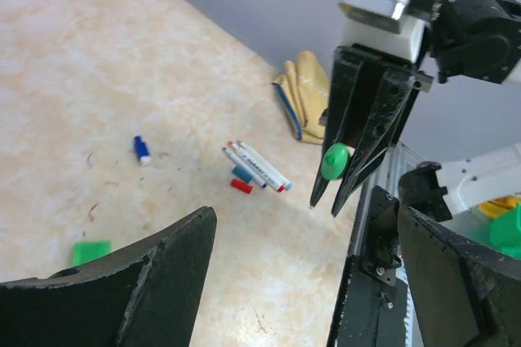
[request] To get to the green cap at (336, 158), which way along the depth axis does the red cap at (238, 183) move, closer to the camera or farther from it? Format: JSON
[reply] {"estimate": "closer"}
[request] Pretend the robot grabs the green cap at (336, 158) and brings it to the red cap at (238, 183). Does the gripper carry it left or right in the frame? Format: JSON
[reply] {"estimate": "left"}
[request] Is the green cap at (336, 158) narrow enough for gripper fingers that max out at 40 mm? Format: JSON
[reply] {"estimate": true}
